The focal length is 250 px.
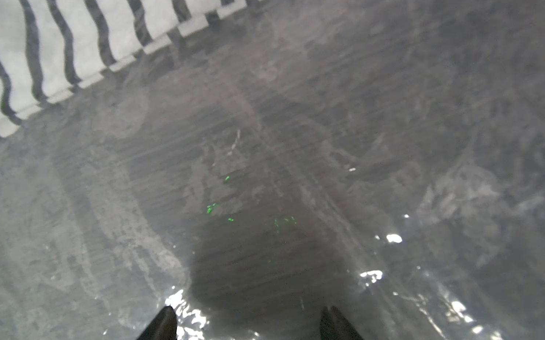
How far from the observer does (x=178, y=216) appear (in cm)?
10.5

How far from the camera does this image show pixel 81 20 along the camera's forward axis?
0.111 m

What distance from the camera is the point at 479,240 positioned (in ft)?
0.297

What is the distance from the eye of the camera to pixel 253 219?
10.1 centimetres

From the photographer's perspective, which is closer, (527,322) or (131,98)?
(527,322)

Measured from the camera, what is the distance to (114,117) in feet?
0.361

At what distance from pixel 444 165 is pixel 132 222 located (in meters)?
0.129

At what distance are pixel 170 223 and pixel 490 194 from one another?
0.402ft

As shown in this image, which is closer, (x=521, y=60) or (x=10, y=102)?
(x=521, y=60)

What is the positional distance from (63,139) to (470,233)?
0.577 feet

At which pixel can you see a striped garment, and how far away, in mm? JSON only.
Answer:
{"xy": [30, 31], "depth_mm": 114}

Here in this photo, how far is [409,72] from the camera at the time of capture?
0.096 m

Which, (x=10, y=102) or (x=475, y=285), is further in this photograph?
(x=10, y=102)

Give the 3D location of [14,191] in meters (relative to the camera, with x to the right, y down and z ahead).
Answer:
(-0.132, 0.010, 0.116)

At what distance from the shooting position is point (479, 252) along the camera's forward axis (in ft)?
0.296

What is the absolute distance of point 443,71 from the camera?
0.312 feet

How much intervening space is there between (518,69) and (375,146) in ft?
0.172

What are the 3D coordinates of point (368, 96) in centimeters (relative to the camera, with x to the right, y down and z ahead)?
(3.6, -2.6, 9.8)
